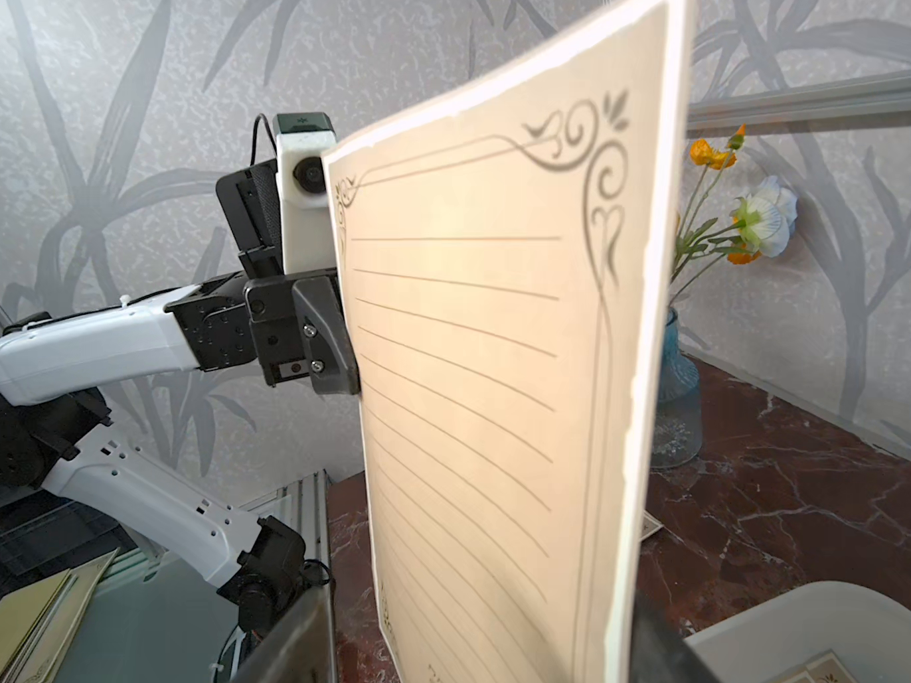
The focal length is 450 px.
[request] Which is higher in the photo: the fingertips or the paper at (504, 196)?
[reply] the paper at (504, 196)
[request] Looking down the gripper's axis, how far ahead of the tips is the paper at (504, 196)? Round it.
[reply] 3 cm
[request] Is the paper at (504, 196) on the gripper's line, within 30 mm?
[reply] no
